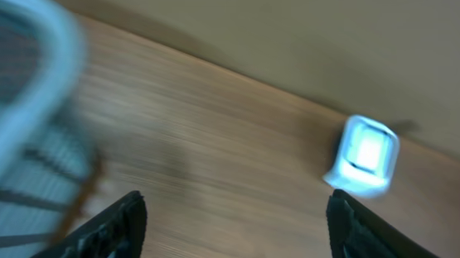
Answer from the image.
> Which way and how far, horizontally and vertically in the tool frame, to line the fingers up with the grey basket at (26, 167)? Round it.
18 centimetres to the left, 7 centimetres down
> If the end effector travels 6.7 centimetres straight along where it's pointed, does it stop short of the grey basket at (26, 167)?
yes
